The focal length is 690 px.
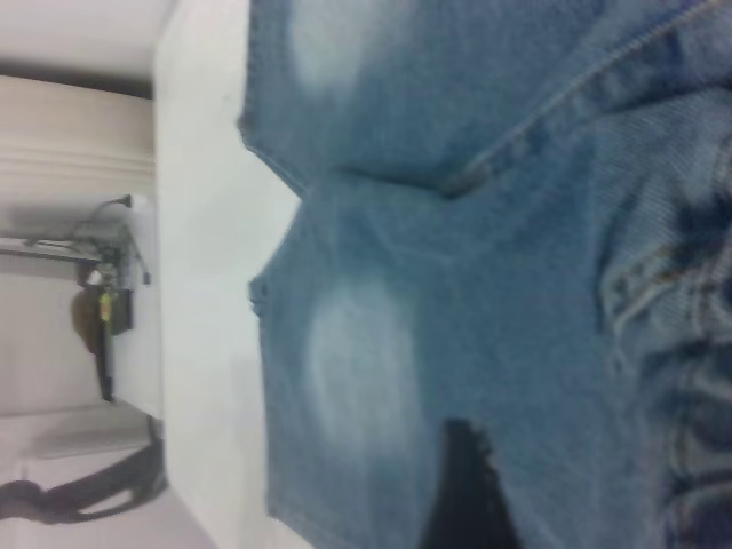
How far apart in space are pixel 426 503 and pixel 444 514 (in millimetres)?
190

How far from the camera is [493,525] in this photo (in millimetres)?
92

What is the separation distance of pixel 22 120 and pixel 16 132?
0.66 inches

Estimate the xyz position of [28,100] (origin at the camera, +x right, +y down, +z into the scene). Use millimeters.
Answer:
(-428, -233, 906)

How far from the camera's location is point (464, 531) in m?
0.09

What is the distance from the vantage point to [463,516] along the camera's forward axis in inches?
3.68

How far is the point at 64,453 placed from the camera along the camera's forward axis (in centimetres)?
241.1

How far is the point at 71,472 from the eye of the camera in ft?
7.86

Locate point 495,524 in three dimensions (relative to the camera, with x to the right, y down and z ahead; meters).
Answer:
(0.018, 0.032, 0.093)

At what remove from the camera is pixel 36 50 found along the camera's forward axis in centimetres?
88.1

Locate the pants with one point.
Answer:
[458, 287]

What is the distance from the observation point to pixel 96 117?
0.94 meters

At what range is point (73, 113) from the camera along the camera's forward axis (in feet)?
3.05
